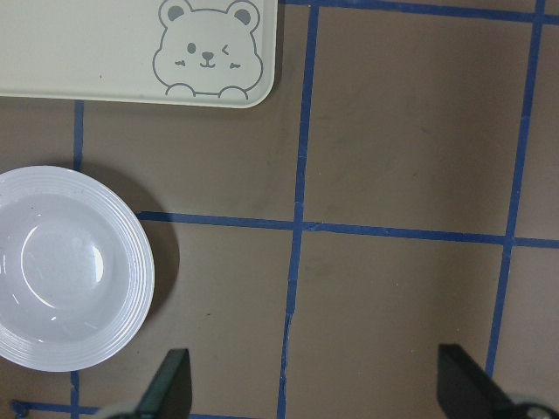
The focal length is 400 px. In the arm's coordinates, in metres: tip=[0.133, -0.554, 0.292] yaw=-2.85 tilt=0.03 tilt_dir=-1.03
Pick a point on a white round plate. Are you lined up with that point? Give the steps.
White round plate: at (76, 259)
Spot straight below the gripper: (295, 244)
Gap right in the image ≈ -0.242 m
Gap up in the image ≈ -0.011 m
Image right, in the arm's axes = (cos(yaw), sin(yaw)) = (cos(-2.85), sin(-2.85)) = (-0.958, -0.287)
Image up, in the arm's axes = (-sin(yaw), cos(yaw)) = (0.287, -0.958)
Move = gap right × image right + gap up × image up = -0.242 × (-0.958, -0.287) + (-0.011) × (0.287, -0.958) = (0.229, 0.080) m
Goal = tip + move = (0.133, -0.554) + (0.229, 0.080) = (0.362, -0.474) m
Length of the move = √(0.229² + 0.080²) = 0.243 m
Lined up (within 0.02 m)? 0.243 ≥ 0.02, so no
